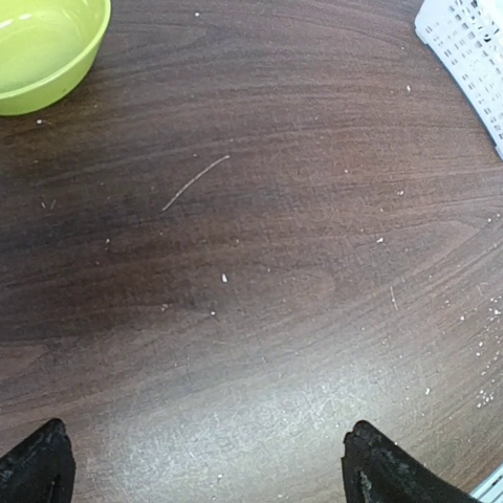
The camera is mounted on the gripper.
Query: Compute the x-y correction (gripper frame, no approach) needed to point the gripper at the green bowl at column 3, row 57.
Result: Left by 137mm and up by 137mm.
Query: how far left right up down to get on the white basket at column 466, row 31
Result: Right by 246mm and up by 195mm.
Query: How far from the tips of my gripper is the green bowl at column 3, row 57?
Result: About 250mm.
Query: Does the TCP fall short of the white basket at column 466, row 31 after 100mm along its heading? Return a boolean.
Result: True
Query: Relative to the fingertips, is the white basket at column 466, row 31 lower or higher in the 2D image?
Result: Higher.
